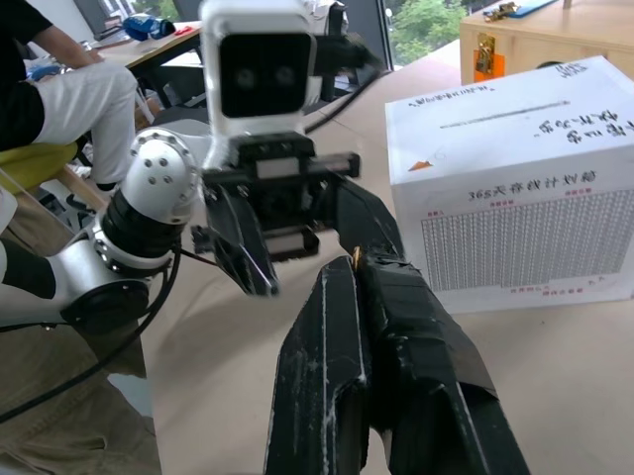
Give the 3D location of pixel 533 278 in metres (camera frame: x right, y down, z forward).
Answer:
(0.167, 0.031, 0.290)

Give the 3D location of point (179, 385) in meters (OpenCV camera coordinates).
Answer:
(-0.119, 0.135, 0.352)

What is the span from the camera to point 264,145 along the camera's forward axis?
184 millimetres

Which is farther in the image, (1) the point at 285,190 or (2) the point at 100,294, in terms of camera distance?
(2) the point at 100,294

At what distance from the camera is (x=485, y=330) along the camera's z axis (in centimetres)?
31.2

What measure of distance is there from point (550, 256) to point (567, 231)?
0.024 m

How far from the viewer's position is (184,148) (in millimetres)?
258

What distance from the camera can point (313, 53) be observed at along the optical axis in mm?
170

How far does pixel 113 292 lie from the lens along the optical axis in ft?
0.986

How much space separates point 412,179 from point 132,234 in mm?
205

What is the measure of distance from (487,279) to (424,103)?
5.78 inches

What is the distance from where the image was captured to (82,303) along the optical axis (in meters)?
0.295

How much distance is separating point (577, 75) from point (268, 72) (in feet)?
0.791

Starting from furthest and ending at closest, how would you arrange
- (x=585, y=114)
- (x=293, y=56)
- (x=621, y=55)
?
1. (x=621, y=55)
2. (x=585, y=114)
3. (x=293, y=56)

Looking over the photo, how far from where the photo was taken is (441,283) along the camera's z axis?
0.995 ft

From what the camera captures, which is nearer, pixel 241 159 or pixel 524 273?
pixel 241 159

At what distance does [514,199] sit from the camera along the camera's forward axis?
24.8 cm

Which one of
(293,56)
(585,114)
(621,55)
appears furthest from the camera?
(621,55)

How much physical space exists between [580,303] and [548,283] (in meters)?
0.039

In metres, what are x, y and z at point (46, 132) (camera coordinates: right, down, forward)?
(-0.708, -0.281, 1.029)

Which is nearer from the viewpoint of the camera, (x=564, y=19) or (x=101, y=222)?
(x=101, y=222)

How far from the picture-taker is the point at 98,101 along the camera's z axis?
1.073 m

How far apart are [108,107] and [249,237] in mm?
1165
